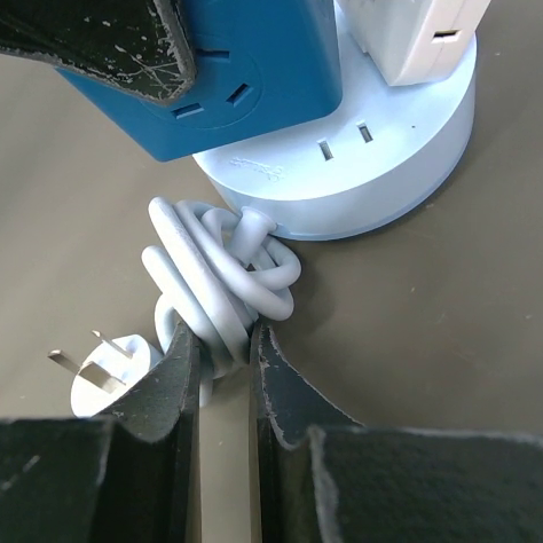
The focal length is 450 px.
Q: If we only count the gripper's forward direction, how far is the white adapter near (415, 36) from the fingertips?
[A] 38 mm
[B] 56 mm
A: [A] 38 mm
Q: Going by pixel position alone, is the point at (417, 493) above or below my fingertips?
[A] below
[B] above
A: [A] below
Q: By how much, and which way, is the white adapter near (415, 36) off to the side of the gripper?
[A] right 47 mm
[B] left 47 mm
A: [A] right 47 mm
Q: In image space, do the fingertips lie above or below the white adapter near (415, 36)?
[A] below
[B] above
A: [A] below
